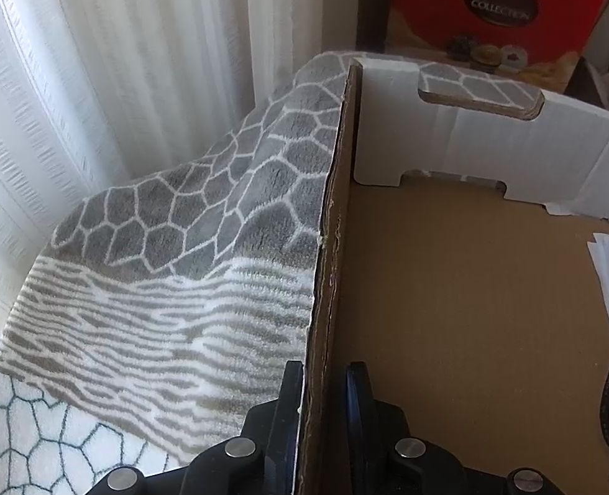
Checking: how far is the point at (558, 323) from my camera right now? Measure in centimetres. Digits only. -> 13.3
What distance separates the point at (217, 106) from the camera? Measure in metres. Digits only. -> 0.318
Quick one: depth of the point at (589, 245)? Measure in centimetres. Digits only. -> 15.5
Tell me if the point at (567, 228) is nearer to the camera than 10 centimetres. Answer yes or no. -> No
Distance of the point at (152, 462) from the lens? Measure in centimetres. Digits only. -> 14.9
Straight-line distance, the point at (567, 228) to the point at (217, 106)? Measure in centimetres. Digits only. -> 28.5
